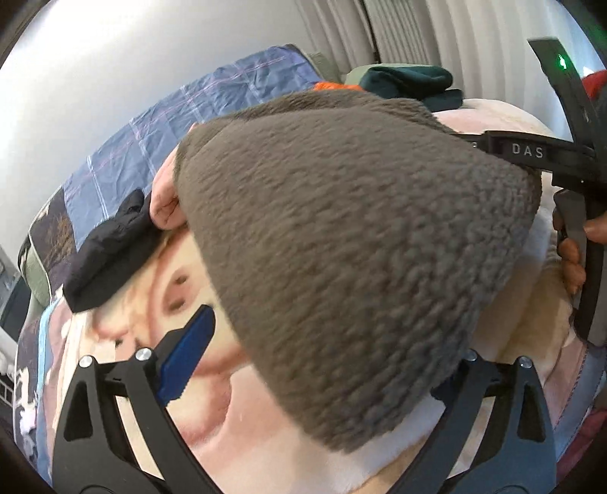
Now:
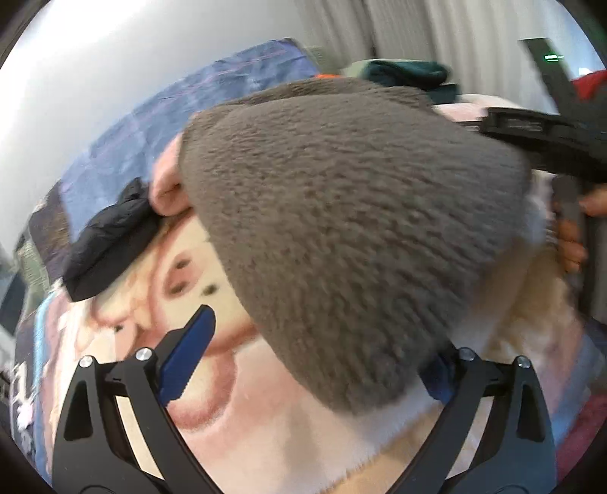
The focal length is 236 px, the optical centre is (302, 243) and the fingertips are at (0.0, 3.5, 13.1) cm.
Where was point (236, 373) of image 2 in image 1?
[230, 394]
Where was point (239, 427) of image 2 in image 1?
[234, 447]
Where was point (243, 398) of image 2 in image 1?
[237, 419]
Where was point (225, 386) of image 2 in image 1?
[220, 407]
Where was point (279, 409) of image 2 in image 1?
[272, 432]
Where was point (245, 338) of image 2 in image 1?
[239, 361]
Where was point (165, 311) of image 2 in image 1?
[163, 328]
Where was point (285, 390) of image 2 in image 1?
[278, 415]
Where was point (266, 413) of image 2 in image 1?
[260, 435]
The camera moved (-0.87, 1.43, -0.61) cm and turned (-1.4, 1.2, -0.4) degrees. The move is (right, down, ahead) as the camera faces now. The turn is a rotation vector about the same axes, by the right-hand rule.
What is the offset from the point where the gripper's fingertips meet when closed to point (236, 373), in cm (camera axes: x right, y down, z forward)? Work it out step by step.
Match in image 1: (230, 394)
Lens distortion: too large to triangulate
Depth by eye: about 16.6 cm
Right of the camera: about -5.4 cm
Down from the camera: about 10.7 cm
From the fingertips = (right, down, depth) - fingertips = (-5.4, 10.7, 16.6) - (0.0, 3.5, 13.1) = (-5.4, 7.2, 3.5) cm
Between the fingers? no
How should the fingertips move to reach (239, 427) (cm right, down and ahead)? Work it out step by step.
Match in image 1: (234, 447)
Lens distortion: too large to triangulate
Depth by eye: about 13.1 cm
Right of the camera: about -4.6 cm
Down from the camera: about 13.7 cm
From the fingertips = (right, down, depth) - fingertips = (-4.6, 13.7, 13.1) - (0.0, 3.5, 13.1) = (-4.6, 10.2, 0.0) cm
Between the fingers? no
